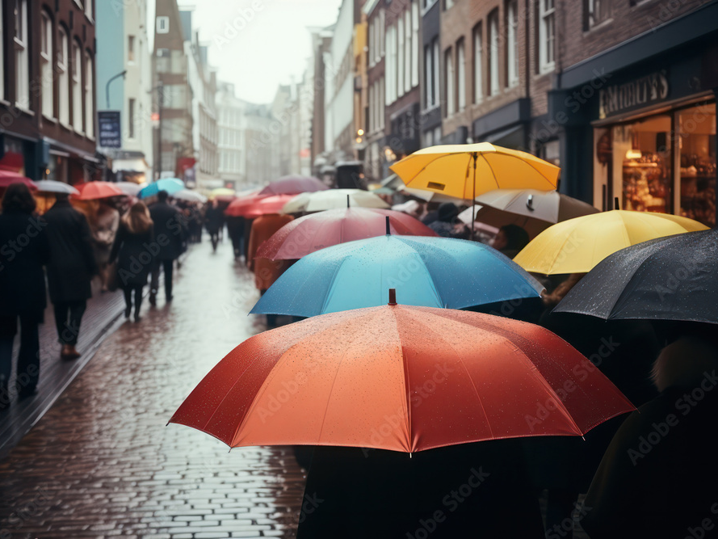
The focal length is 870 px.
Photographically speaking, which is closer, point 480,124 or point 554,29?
point 554,29

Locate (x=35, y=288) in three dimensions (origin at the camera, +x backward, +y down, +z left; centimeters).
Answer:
(-781, 17, 291)

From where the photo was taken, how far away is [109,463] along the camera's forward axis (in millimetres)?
6069

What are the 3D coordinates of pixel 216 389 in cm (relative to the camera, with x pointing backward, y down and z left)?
(-256, 35, 42)

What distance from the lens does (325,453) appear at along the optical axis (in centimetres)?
261

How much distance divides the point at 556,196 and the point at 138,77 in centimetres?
3922

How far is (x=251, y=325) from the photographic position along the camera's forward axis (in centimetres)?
1316

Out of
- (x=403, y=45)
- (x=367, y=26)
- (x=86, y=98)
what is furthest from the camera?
(x=367, y=26)

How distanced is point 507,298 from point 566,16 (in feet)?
40.5

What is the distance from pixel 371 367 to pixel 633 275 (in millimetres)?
1376

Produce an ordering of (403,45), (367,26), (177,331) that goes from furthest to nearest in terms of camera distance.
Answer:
(367,26) > (403,45) > (177,331)

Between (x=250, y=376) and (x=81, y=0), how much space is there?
91.5 feet

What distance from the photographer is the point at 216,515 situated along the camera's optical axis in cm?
509

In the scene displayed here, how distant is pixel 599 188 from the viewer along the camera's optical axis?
15.0 m

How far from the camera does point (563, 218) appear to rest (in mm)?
7280

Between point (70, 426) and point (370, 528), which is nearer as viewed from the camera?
point (370, 528)

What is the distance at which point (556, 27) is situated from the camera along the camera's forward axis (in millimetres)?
15648

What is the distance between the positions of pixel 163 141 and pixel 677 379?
2487 inches

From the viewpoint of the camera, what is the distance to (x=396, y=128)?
34.9m

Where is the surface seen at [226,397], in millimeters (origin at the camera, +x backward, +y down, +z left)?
(-2485, 367, 378)

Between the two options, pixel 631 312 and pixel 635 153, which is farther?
pixel 635 153

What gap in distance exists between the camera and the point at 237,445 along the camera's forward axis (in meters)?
2.24

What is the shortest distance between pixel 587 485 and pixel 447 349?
1999 millimetres
